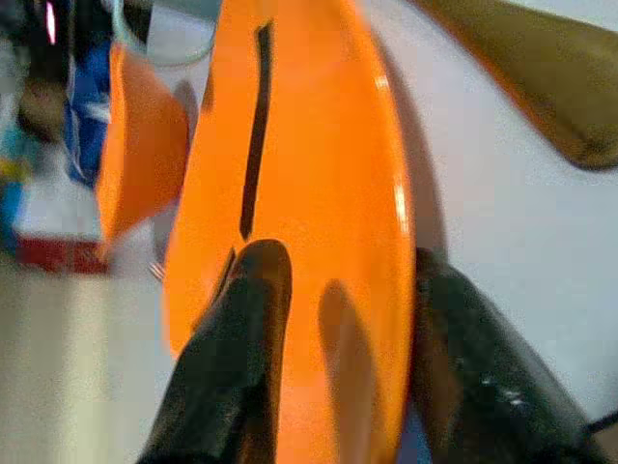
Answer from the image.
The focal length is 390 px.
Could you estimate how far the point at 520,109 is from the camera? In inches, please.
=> About 3.2in
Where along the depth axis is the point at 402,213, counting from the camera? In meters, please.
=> About 0.083m
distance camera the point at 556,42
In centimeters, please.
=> About 7.6cm
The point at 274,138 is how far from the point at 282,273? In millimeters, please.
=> About 116mm
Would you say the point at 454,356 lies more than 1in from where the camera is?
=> Yes
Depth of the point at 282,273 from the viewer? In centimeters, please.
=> About 8.5cm
